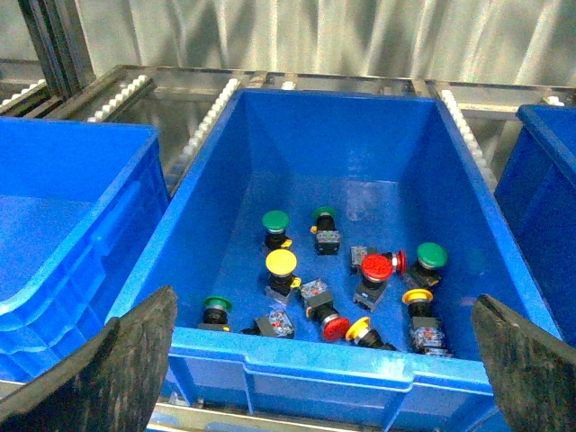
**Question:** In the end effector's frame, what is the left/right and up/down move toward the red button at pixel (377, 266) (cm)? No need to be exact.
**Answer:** The sideways and vertical offset from the gripper's axis to the red button at pixel (377, 266) is 10cm to the right and 20cm down.

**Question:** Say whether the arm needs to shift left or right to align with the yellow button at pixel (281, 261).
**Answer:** The answer is left.

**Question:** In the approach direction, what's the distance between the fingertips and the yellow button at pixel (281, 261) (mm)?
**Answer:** Estimated 285mm.

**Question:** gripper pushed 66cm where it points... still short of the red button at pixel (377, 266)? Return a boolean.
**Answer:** False

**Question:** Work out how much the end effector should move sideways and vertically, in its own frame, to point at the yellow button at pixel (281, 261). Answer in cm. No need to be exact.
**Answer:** It's 2cm to the left and 20cm down in the gripper's frame.

